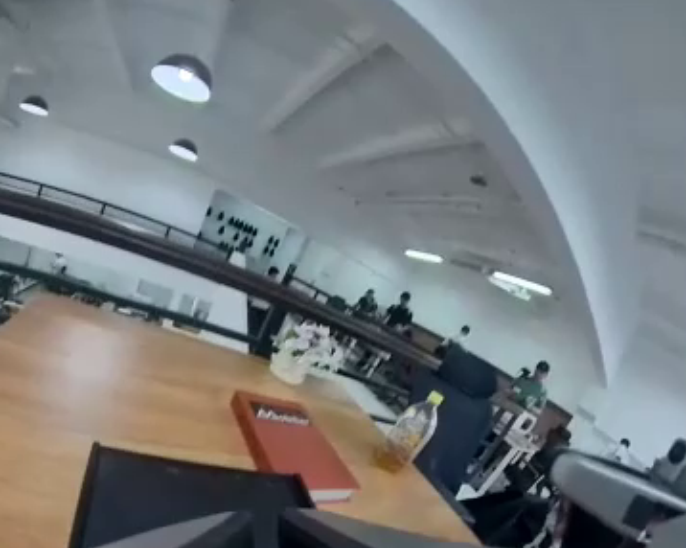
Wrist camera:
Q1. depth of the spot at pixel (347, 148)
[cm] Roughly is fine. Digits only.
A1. 585

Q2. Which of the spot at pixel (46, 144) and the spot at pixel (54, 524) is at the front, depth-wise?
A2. spot at pixel (54, 524)

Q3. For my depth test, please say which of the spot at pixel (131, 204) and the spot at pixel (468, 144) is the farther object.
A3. spot at pixel (131, 204)

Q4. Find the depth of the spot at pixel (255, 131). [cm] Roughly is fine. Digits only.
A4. 627

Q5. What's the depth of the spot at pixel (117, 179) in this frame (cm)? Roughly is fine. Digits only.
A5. 523

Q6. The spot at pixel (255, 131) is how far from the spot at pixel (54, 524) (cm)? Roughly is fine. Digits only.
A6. 721

